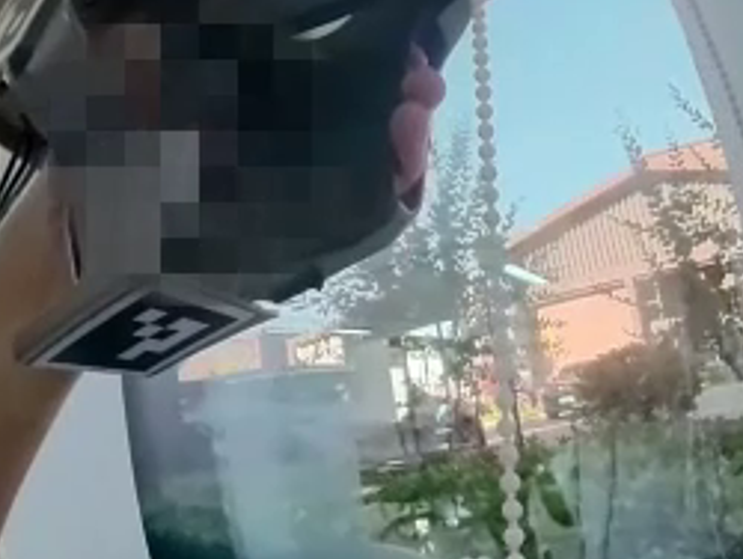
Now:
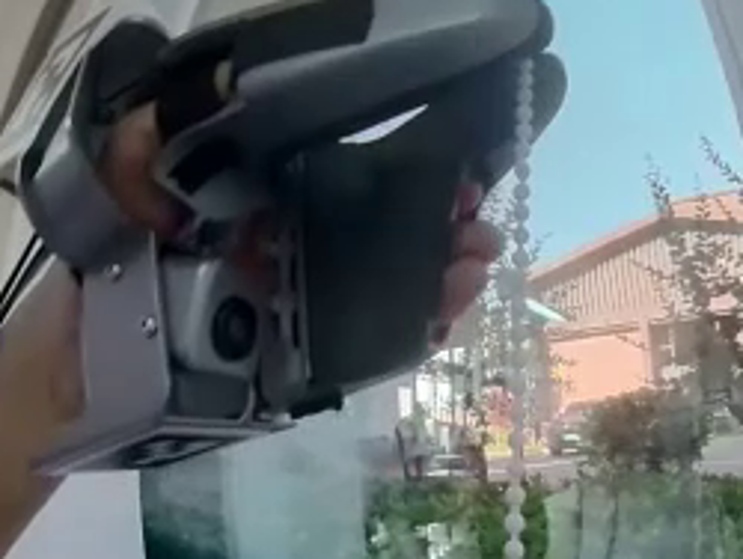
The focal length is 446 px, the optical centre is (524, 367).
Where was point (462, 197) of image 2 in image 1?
moved
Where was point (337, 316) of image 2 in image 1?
moved
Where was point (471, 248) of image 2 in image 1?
moved
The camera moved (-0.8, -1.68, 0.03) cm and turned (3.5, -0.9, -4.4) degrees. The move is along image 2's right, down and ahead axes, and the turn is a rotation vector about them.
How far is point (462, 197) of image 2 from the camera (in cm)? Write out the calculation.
In image 1: it moved, so can't triangulate
Depth by eye ≈ 12.9 cm
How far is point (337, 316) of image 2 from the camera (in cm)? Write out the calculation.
In image 1: it moved, so can't triangulate
Depth by eye ≈ 13.6 cm
